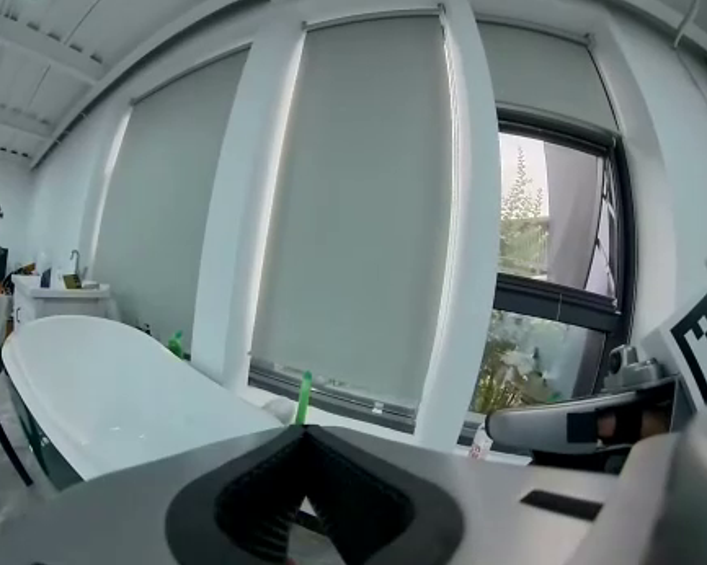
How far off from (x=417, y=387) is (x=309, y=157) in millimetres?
1059

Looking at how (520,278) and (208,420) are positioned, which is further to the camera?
(520,278)

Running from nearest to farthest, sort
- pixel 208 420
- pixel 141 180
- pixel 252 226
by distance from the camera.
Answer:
pixel 208 420, pixel 252 226, pixel 141 180

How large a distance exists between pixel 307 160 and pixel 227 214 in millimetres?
428

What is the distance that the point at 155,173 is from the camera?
1.260m

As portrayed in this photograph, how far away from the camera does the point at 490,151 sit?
2.418 feet

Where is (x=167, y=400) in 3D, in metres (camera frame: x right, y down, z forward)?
(-0.804, 0.521, 0.810)

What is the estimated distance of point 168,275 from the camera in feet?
3.827

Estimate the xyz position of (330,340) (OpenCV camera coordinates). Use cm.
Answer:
(-8.8, 23.2, 96.7)

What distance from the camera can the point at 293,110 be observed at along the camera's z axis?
1.080 m

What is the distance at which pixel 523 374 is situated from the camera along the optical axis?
3.374 feet

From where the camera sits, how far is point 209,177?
1.163m

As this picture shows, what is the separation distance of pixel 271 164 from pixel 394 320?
2.844ft

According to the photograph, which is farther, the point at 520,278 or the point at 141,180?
the point at 141,180

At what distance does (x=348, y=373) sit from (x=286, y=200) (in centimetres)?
78.8

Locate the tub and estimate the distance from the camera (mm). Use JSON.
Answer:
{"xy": [103, 391], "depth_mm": 713}

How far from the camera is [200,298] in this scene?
91.4cm

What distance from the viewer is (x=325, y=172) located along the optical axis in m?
1.024
